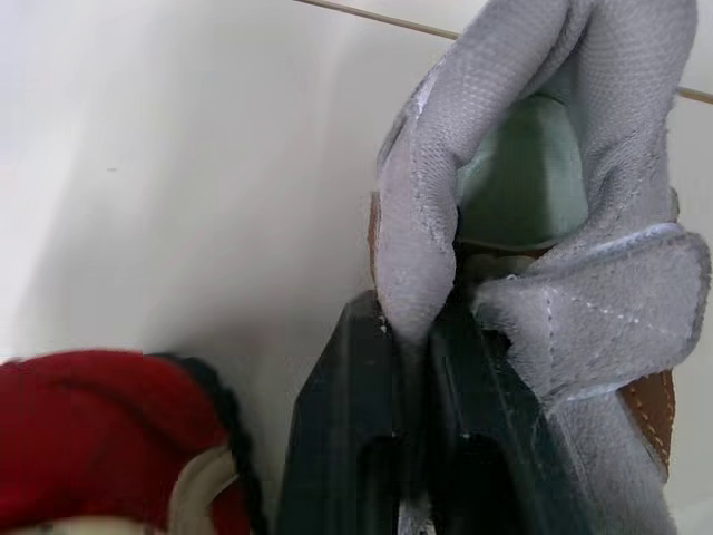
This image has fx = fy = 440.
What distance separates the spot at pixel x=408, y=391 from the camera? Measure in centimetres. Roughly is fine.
7

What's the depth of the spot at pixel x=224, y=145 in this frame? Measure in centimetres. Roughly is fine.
12

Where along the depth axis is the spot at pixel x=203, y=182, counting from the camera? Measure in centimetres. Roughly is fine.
12

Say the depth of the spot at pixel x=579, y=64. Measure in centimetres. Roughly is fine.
7

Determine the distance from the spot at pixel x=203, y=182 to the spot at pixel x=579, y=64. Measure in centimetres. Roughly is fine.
9

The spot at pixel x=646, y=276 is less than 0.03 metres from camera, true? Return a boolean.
False

